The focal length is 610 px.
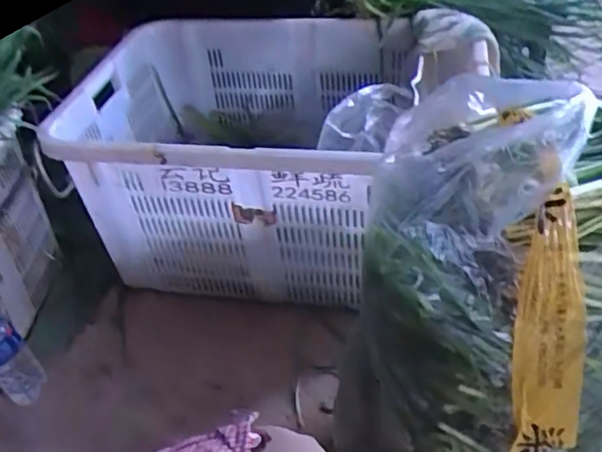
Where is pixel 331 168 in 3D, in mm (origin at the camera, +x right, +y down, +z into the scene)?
(42, -78, 825)

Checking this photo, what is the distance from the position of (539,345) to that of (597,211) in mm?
126

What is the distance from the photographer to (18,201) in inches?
39.59

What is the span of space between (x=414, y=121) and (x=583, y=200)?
184mm

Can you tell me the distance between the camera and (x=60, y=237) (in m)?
1.24

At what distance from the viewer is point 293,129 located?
1.27m

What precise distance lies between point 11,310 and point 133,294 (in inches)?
8.00

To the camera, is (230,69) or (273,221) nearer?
(273,221)

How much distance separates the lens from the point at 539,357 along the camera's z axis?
21.22 inches

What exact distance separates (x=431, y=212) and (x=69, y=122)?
27.96 inches

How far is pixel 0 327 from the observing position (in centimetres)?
88.8

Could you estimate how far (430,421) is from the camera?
612mm

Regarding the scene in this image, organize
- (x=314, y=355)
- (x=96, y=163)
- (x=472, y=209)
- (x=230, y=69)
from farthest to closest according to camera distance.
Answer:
(x=230, y=69) → (x=314, y=355) → (x=96, y=163) → (x=472, y=209)

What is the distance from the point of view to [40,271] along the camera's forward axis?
113.7 centimetres

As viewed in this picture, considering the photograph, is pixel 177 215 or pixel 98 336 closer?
pixel 177 215

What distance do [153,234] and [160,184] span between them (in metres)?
0.12

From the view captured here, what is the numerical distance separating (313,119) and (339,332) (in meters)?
0.46

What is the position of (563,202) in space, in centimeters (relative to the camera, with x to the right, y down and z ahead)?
(21.8, -1.9, 50.6)

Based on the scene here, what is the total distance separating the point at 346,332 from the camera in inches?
40.56

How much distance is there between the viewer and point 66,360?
1.05m

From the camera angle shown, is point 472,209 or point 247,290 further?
point 247,290

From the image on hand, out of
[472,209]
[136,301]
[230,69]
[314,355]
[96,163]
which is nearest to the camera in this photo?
[472,209]

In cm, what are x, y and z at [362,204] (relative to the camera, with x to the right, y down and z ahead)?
(8.7, -3.0, 86.2)
